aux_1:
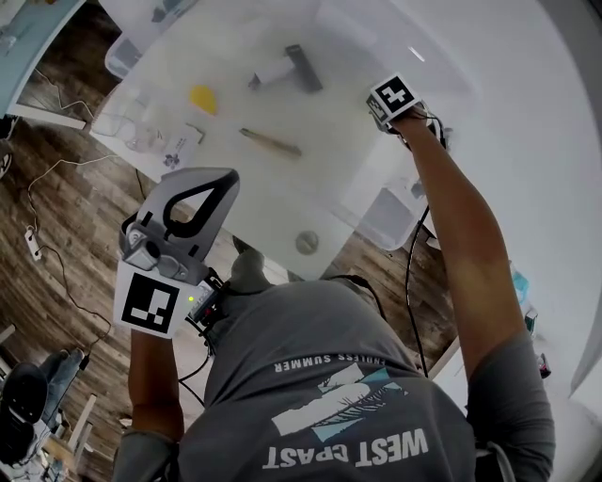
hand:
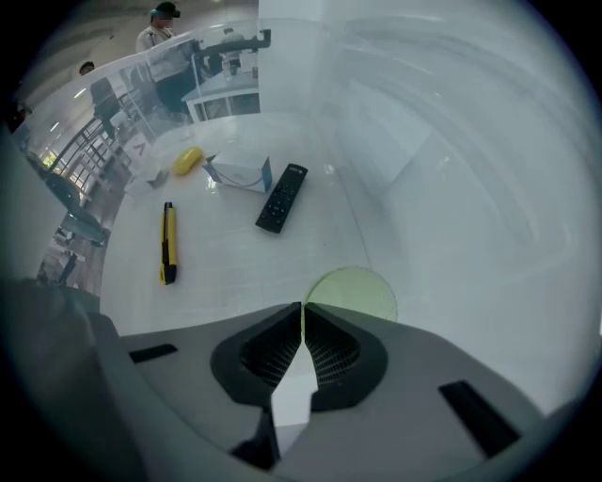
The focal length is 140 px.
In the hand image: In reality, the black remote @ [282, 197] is 47 mm wide.
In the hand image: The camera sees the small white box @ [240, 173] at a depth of 238 mm.
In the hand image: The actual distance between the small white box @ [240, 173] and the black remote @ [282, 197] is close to 92 mm.
